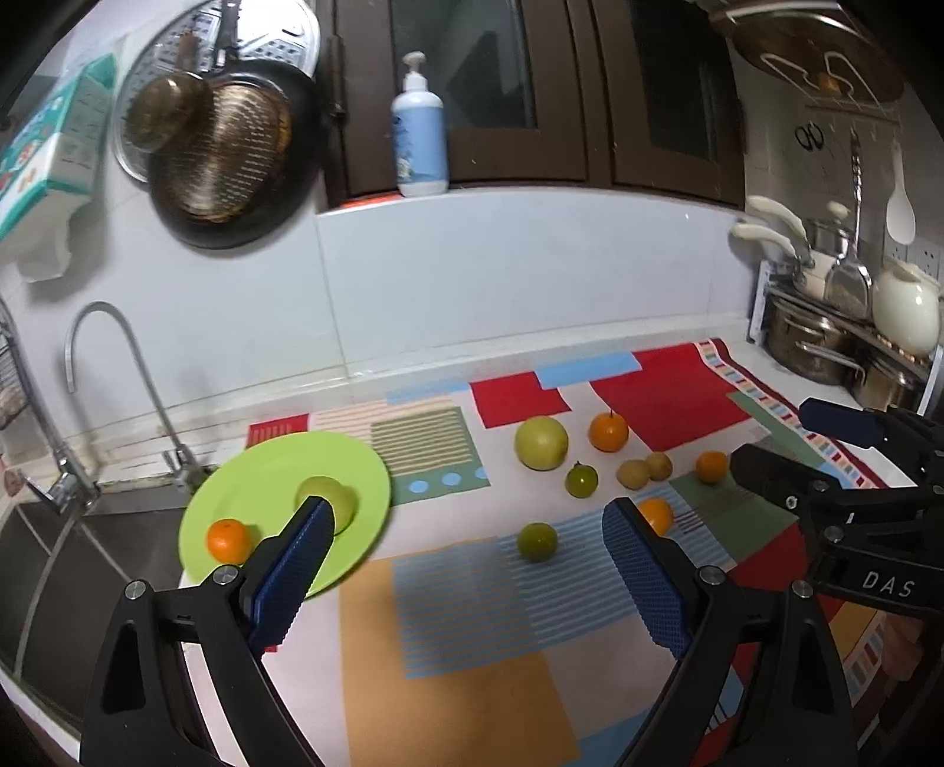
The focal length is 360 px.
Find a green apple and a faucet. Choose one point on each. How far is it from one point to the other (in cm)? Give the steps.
Green apple: at (542, 441), depth ≈ 31.5 cm
Faucet: at (188, 472), depth ≈ 32.9 cm
Difference across the image ≈ 39.9 cm
Depth difference = 32.9 − 31.5 = 1.4 cm
Straight-line distance = √(difference across the image² + depth difference²) = √(39.9² + 1.4²) = 39.9 cm
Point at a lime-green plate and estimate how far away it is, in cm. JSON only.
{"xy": [253, 488], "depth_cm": 32.3}
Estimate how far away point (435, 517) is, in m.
0.295
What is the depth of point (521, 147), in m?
0.405
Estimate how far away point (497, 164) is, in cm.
41.2
